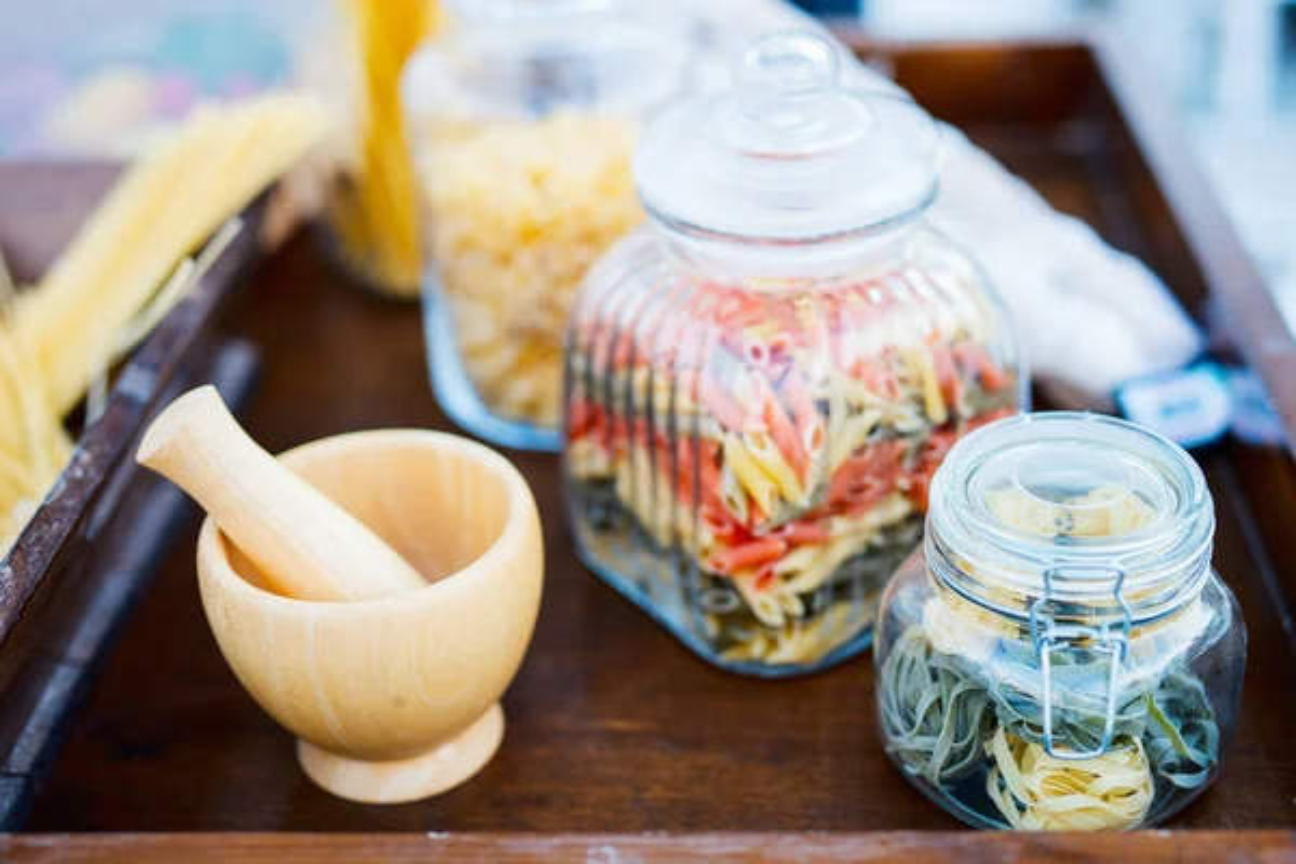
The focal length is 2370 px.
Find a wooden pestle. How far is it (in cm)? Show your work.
Location: (271, 508)
Opposite edges: (156, 420), (389, 595)
Span in the image = √((389 − 156)² + (595 − 420)²) = 291 px
True span ≈ 8.7 cm
Depth = focal length × true span ÷ span in the image = 2370 × 8.7 ÷ 291 = 70.9 cm
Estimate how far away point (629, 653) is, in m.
0.800
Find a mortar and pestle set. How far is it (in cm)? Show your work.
Location: (363, 590)
Opposite edges: (199, 392), (493, 754)
Span in the image = √((493 − 199)² + (754 − 392)²) = 466 px
True span ≈ 14.0 cm
Depth = focal length × true span ÷ span in the image = 2370 × 14.0 ÷ 466 = 71.2 cm
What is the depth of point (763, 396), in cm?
75.4
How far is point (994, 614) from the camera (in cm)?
68.3
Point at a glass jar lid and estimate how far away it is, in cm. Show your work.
Location: (787, 152)
Opposite edges: (636, 160), (938, 139)
Span in the image = √((938 − 636)² + (160 − 139)²) = 303 px
True span ≈ 9.8 cm
Depth = focal length × true span ÷ span in the image = 2370 × 9.8 ÷ 303 = 76.7 cm
